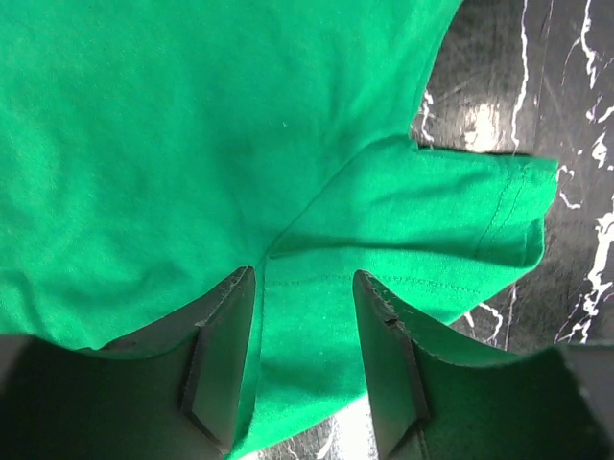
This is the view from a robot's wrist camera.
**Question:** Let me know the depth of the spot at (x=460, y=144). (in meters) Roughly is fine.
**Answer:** 0.15 meters

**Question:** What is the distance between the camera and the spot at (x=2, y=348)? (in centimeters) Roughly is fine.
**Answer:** 3 centimeters

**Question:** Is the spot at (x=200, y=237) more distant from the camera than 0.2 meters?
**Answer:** no

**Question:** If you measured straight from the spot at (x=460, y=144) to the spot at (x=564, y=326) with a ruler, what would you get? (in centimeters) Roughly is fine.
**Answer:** 12 centimeters

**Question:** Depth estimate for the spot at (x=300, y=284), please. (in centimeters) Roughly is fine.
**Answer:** 16 centimeters

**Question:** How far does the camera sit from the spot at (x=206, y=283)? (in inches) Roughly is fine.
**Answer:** 6 inches

